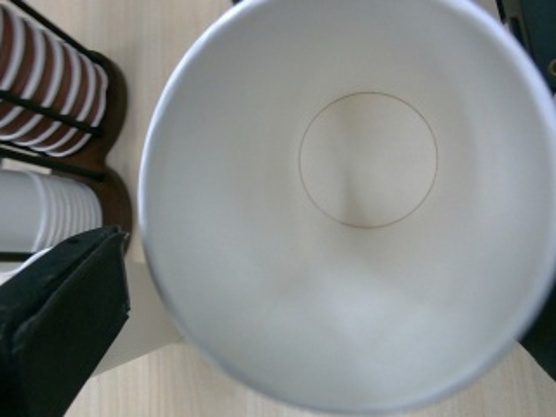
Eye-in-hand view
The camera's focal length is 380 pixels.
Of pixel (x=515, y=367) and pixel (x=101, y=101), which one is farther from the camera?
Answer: pixel (x=101, y=101)
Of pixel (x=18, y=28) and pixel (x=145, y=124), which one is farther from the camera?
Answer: pixel (x=145, y=124)
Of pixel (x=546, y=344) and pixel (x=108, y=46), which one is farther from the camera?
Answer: pixel (x=108, y=46)
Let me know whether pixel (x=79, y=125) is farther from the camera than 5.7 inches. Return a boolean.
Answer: true
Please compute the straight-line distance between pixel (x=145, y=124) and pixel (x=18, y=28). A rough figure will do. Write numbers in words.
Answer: four inches
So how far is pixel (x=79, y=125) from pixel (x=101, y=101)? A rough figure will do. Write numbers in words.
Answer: one inch
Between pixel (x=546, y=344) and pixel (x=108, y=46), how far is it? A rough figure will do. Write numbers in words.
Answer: fifteen inches
